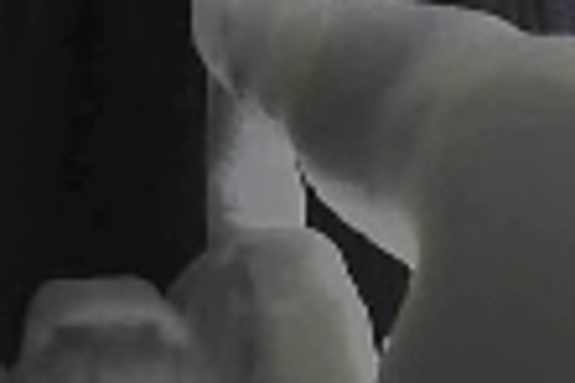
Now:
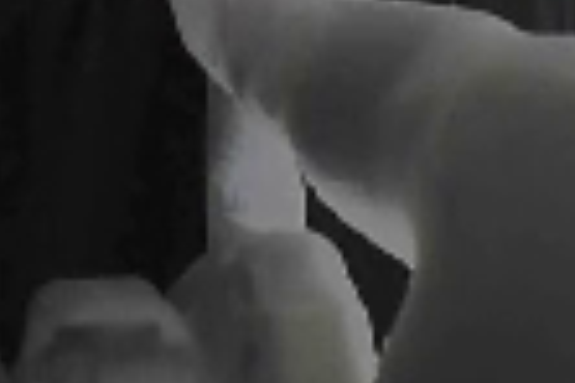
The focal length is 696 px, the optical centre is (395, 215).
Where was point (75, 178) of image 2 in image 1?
out of view
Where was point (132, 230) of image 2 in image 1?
[51, 229]
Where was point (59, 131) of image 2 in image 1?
out of view
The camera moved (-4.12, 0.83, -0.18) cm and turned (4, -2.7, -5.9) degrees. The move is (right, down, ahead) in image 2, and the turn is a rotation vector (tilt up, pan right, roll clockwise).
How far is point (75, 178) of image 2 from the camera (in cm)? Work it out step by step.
Match in image 1: out of view, so can't triangulate
Depth ~ 46.5 cm
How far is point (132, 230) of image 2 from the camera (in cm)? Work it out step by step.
Match in image 1: (51, 229)
Lens distortion: too large to triangulate
Depth ~ 51.2 cm
